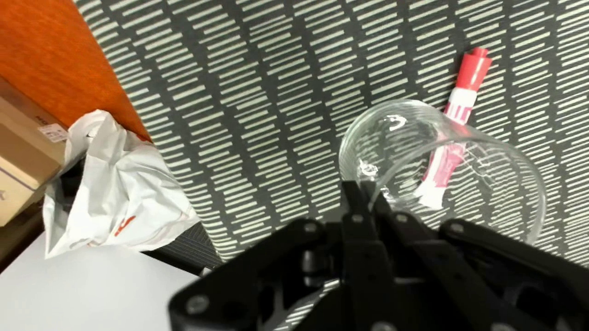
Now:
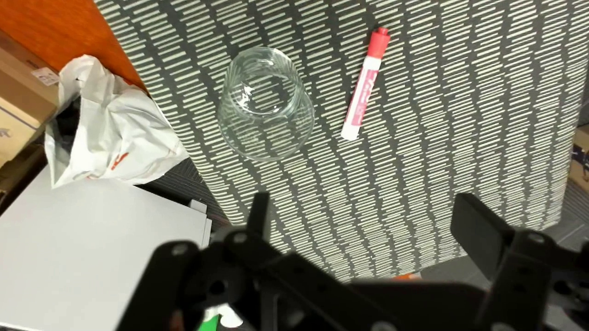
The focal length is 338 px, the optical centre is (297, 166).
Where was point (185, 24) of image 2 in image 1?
[206, 47]
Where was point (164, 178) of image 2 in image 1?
[175, 244]
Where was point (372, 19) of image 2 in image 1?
[462, 38]
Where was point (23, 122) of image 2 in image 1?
[21, 183]
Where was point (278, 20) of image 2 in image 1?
[333, 41]
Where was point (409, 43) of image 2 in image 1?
[512, 71]
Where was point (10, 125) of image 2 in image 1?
[6, 186]
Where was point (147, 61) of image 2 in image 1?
[153, 99]
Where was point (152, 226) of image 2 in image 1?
[157, 302]
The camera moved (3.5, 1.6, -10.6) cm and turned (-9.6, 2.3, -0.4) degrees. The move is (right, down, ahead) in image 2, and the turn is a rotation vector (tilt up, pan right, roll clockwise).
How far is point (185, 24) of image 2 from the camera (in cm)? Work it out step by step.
Same point in image 1: (206, 47)
Lens distortion: small
Corrected for the turn = (206, 47) rotated by (9.6, -2.3, 0.4) degrees = (185, -24)
Shift in y = -24 - 24 = -48 px
Pixels from centre = -24 - 166 = -190 px
Depth = (focal length * move down - pixels from centre * move ahead) / shift = (338 * 1.6 - (-190) * (-10.6)) / (-48) = (540.8 - 2014) / (-48) = -1473.2 / (-48) = 30.7 cm
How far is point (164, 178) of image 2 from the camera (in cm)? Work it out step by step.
Same point in image 1: (175, 244)
Lens distortion: small
Corrected for the turn = (175, 244) rotated by (9.6, -2.3, 0.4) degrees = (162, 186)
Shift in y = 186 - 178 = 8 px, too small to triangulate
Depth: about 104.6 cm
